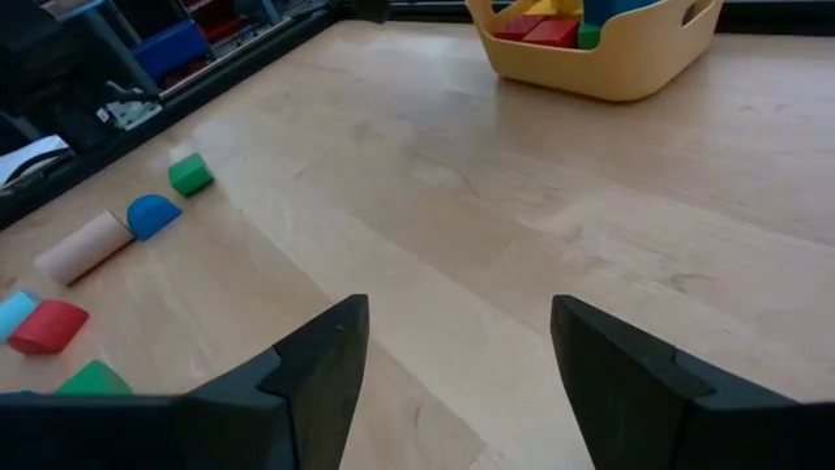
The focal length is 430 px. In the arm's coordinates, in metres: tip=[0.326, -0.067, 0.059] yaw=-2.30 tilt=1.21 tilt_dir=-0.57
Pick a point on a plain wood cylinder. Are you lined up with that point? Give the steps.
Plain wood cylinder: pixel (85, 248)
Spot straight below the gripper: (522, 417)
Offset right in the image ≈ -0.303 m
Offset up in the image ≈ 0.162 m
Image right, in the arm's axes = (cos(yaw), sin(yaw)) = (cos(-2.30), sin(-2.30)) = (-0.666, -0.746)
Image up, in the arm's axes = (-sin(yaw), cos(yaw)) = (0.746, -0.666)
Move = offset right × image right + offset up × image up = -0.303 × (-0.666, -0.746) + 0.162 × (0.746, -0.666) = (0.323, 0.118) m
Target = tip + move = (0.326, -0.067) + (0.323, 0.118) = (0.649, 0.051) m
Distance to move = √(0.323² + 0.118²) = 0.344 m
Lined up (within 0.02 m)? 0.344 ≥ 0.02, so no
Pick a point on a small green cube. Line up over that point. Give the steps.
Small green cube: pixel (189, 176)
Spot straight below the gripper: (522, 417)
Offset right in the image ≈ -0.239 m
Offset up in the image ≈ 0.230 m
Image right, in the arm's axes = (cos(yaw), sin(yaw)) = (cos(-2.30), sin(-2.30)) = (-0.666, -0.746)
Image up, in the arm's axes = (-sin(yaw), cos(yaw)) = (0.746, -0.666)
Move = offset right × image right + offset up × image up = -0.239 × (-0.666, -0.746) + 0.230 × (0.746, -0.666) = (0.331, 0.025) m
Target = tip + move = (0.326, -0.067) + (0.331, 0.025) = (0.657, -0.042) m
Distance to move = √(0.331² + 0.025²) = 0.332 m
Lined up before the move (within 0.02 m)? 0.332 ≥ 0.02, so no
